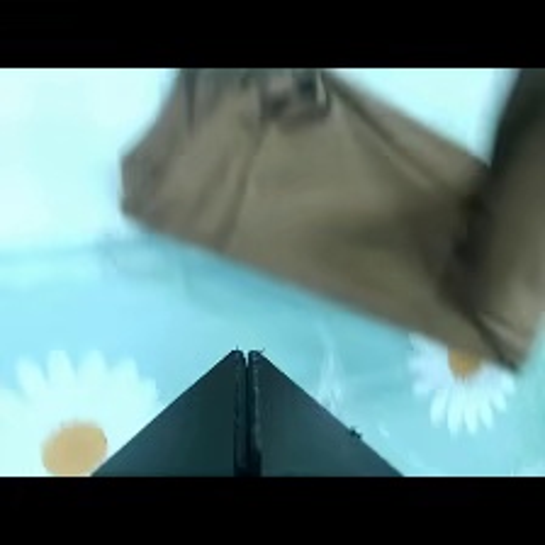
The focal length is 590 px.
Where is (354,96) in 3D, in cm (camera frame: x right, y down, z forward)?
(7.9, -14.7, 46.0)

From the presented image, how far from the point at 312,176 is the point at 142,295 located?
0.159 metres

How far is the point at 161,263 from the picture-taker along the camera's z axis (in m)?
0.381

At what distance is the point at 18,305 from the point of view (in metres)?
0.341

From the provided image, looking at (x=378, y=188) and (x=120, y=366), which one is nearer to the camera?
(x=120, y=366)

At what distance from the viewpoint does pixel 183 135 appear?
1.301 feet

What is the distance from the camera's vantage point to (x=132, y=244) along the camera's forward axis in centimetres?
37.4

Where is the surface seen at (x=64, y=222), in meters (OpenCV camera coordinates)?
(-0.116, -0.036, 0.357)

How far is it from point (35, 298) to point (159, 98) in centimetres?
15.5

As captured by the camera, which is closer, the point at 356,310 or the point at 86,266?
the point at 86,266

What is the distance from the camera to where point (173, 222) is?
0.387 m

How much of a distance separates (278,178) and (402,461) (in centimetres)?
23.6

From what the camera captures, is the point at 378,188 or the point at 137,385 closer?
the point at 137,385

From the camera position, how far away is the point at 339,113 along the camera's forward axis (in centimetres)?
45.4

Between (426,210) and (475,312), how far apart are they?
96mm

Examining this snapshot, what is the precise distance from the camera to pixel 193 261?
391mm

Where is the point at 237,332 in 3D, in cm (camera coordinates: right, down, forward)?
(-1.1, 3.4, 39.9)

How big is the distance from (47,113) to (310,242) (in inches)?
7.80

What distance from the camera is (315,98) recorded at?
445 mm

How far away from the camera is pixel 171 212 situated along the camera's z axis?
387 millimetres

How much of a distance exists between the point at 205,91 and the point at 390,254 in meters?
0.189
